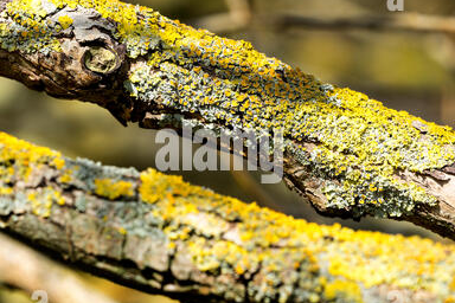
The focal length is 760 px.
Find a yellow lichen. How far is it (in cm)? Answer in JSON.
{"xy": [113, 188], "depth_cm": 24.6}
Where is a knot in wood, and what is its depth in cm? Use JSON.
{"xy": [101, 59], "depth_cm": 27.5}
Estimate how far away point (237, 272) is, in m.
0.236
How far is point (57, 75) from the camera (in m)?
0.277
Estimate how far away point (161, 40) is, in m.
0.288
